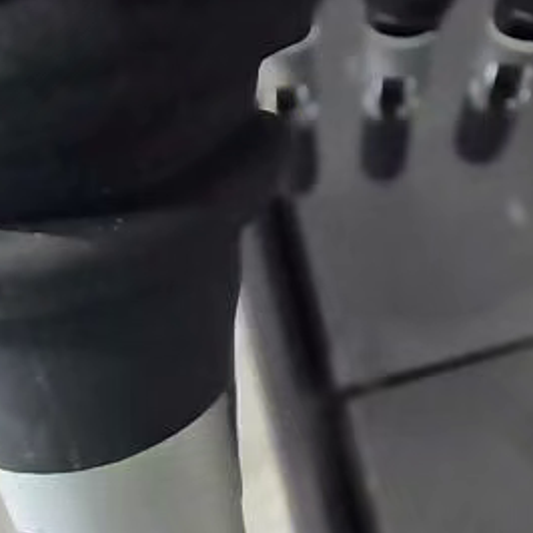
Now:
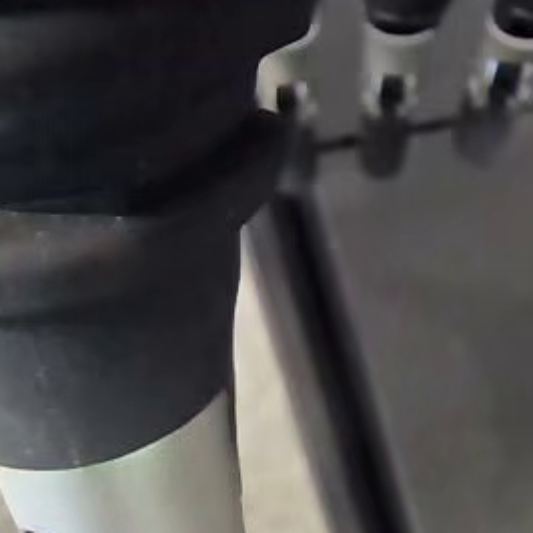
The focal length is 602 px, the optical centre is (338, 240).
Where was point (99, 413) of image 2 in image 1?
on the gripper
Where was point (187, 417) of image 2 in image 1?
on the gripper
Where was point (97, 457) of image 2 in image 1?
on the gripper
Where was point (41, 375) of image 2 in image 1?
on the gripper
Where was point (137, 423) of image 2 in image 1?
on the gripper
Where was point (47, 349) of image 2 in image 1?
on the gripper
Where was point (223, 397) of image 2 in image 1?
on the gripper
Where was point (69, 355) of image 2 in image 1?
on the gripper
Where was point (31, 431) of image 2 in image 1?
on the gripper
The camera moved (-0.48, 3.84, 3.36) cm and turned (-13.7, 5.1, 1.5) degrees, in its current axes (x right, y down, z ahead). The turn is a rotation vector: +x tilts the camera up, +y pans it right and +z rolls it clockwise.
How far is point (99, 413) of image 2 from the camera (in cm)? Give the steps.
Match in image 1: it moves with the camera, so can't triangulate
Depth ≈ 6.7 cm
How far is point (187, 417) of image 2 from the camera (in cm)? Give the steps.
Match in image 1: it moves with the camera, so can't triangulate
Depth ≈ 7.5 cm
